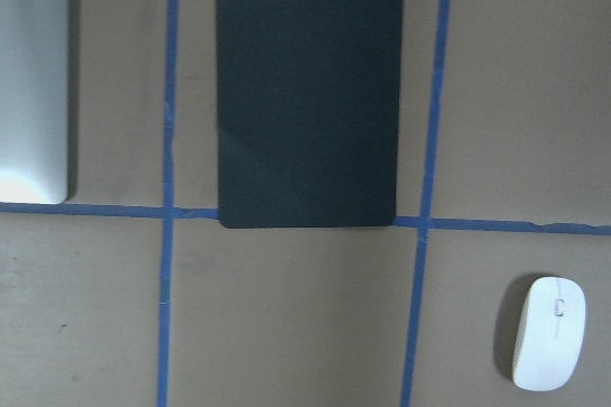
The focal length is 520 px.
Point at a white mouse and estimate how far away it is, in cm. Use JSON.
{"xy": [549, 338], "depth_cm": 49.1}
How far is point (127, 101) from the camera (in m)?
0.462
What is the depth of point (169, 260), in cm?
48.6
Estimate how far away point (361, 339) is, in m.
0.506
